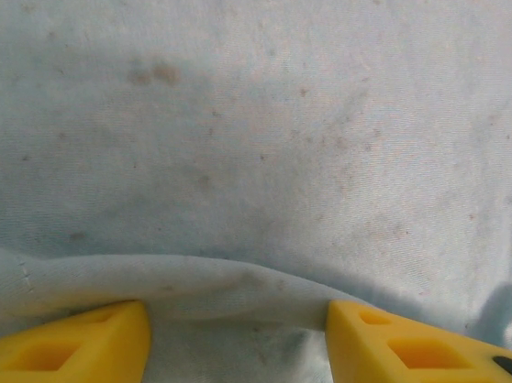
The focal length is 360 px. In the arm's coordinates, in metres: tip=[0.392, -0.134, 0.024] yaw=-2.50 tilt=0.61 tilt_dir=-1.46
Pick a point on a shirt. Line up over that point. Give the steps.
Shirt: pixel (235, 148)
Spot straight below the gripper: (234, 321)
Error right in the image: about 0.003 m
Error up in the image: about 0.046 m
Image right, in the arm's axes = (cos(yaw), sin(yaw)) = (cos(-2.50), sin(-2.50)) = (-0.801, -0.598)
Image up, in the arm's axes = (-sin(yaw), cos(yaw)) = (0.598, -0.801)
Move = error right * image right + error up * image up = 0.003 * (-0.801, -0.598) + 0.046 * (0.598, -0.801) = (0.025, -0.039) m
New position = tip + move = (0.392, -0.134) + (0.025, -0.039) = (0.417, -0.173) m
Distance to move = sqrt(0.025^2 + (-0.039)^2) = 0.046 m
Lined up to begin with (within 0.02 m)? 0.046 >= 0.02, so no
